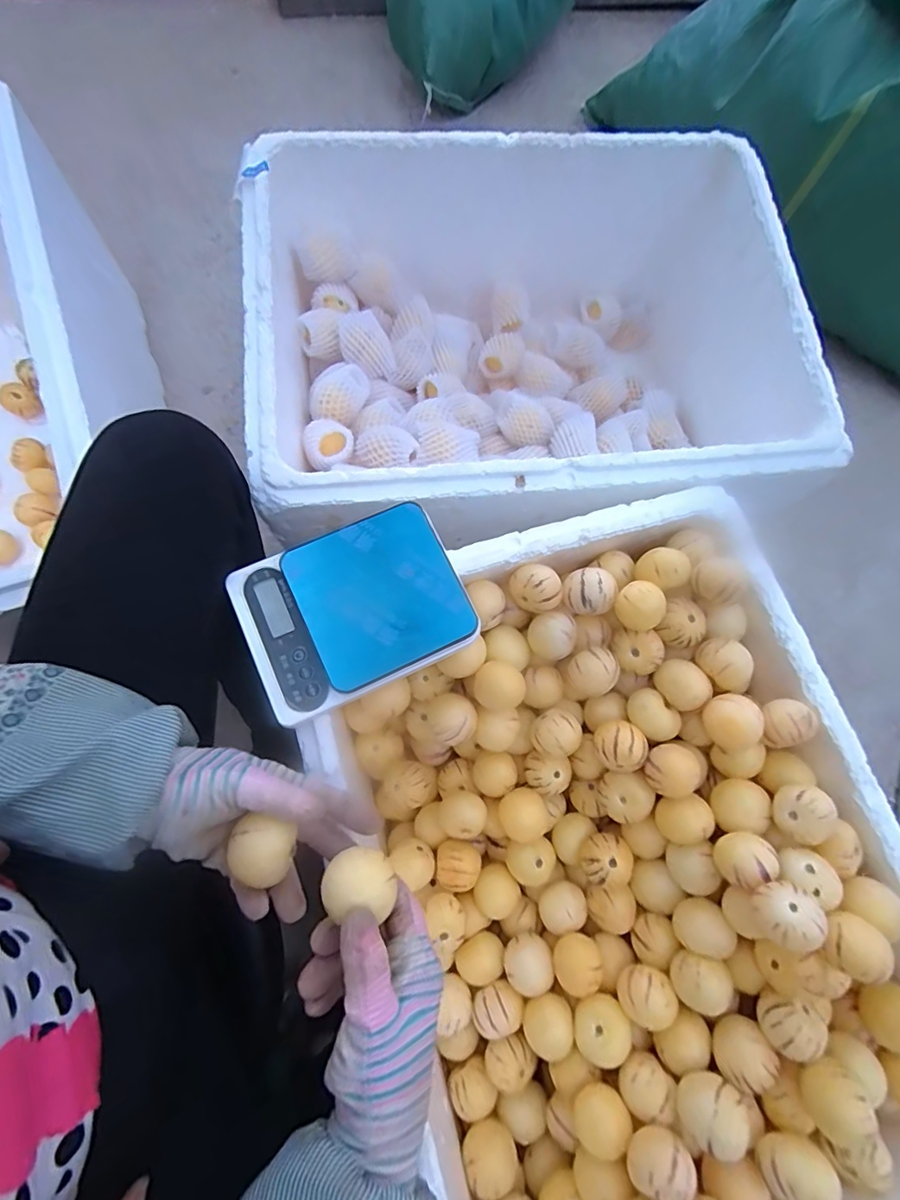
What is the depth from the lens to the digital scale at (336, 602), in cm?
39.8
